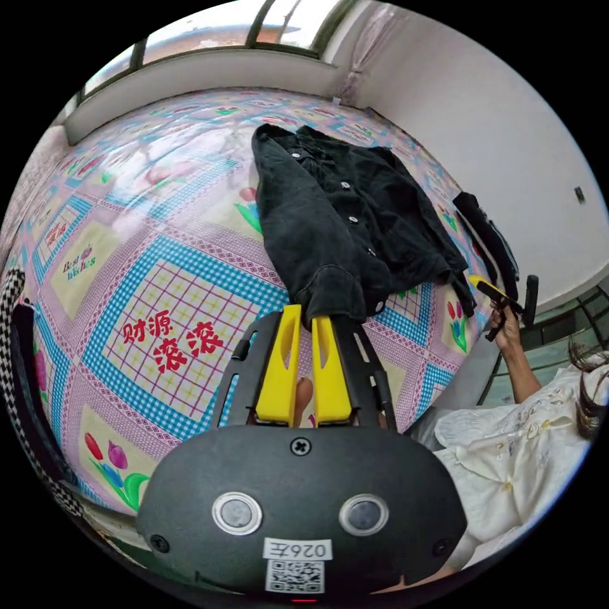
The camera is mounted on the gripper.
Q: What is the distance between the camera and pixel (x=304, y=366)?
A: 25.0cm.
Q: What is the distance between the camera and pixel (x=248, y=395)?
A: 6.7cm.
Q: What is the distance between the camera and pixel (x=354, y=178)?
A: 39.5cm.
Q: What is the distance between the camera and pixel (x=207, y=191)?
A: 28.7cm.
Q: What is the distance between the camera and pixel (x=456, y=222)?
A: 62.3cm.
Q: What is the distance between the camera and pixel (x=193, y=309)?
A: 22.4cm.
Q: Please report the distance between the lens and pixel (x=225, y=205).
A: 28.9cm.
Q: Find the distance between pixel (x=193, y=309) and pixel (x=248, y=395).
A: 21.2cm.
